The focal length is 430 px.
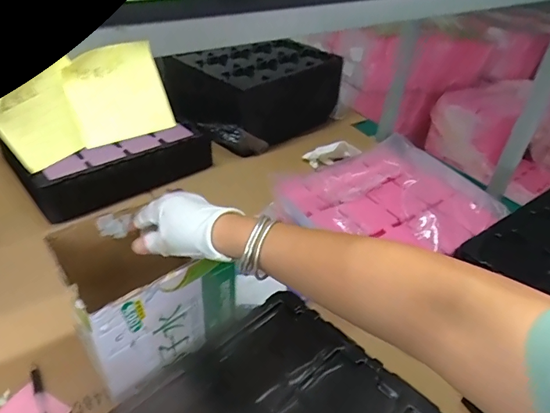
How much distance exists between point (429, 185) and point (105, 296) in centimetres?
62.3

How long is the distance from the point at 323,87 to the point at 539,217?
65.5 centimetres

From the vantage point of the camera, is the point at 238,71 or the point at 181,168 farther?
the point at 238,71

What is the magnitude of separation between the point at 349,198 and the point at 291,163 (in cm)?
26.8

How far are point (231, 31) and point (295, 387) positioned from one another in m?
0.991

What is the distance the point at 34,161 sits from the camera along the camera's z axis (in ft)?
1.170

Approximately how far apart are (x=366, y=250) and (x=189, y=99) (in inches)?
34.61

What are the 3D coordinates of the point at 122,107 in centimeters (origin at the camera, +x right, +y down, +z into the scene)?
(-12.9, -8.3, 36.3)

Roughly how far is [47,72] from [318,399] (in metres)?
0.463

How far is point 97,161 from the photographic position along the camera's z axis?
0.866 metres

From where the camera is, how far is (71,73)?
0.338 m

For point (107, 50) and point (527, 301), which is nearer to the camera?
point (527, 301)

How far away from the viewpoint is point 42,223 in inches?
32.35

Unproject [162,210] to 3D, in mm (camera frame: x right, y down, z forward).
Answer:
(-120, 5, 457)

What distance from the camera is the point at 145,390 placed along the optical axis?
51.0 centimetres

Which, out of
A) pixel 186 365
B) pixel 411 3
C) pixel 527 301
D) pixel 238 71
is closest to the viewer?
pixel 527 301

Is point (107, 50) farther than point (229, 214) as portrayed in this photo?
No

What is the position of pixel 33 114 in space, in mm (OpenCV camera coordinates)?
(-192, -73, 342)

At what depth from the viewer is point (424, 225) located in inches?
29.35

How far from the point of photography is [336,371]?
0.540 metres

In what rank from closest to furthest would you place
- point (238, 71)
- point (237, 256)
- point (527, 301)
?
point (527, 301) < point (237, 256) < point (238, 71)

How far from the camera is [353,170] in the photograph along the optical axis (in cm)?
94.7

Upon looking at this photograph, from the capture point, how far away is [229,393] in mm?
552
